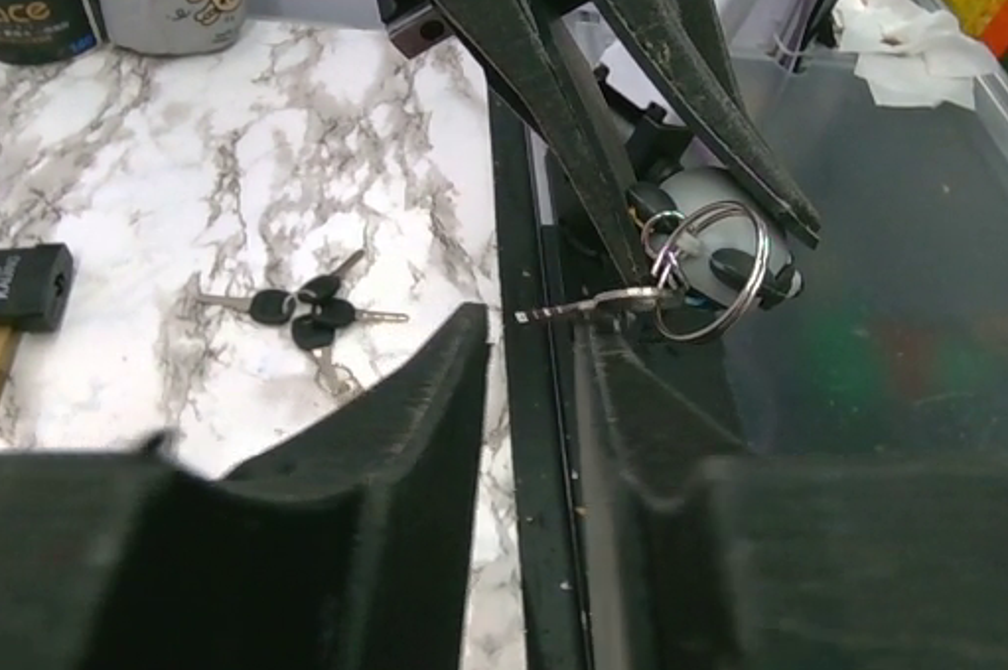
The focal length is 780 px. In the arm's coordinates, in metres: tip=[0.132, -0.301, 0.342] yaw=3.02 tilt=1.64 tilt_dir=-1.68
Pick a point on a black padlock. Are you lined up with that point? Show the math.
Black padlock: pixel (16, 288)
Going straight down, the gripper lands: below the picture
Gap right in the picture ≈ -0.276 m
Gap up in the picture ≈ 0.202 m
Picture right, in the arm's axes = (cos(yaw), sin(yaw)) = (cos(3.02), sin(3.02)) = (-0.993, 0.121)
Picture up, in the arm's axes = (-sin(yaw), cos(yaw)) = (-0.121, -0.993)
Move = gap right × picture right + gap up × picture up = -0.276 × (-0.993, 0.121) + 0.202 × (-0.121, -0.993) = (0.250, -0.234) m
Goal = tip + move = (0.132, -0.301) + (0.250, -0.234) = (0.382, -0.535) m
Distance to move = √(0.250² + (-0.234)²) = 0.342 m
Lined up (within 0.02 m)? 0.342 ≥ 0.02, so no
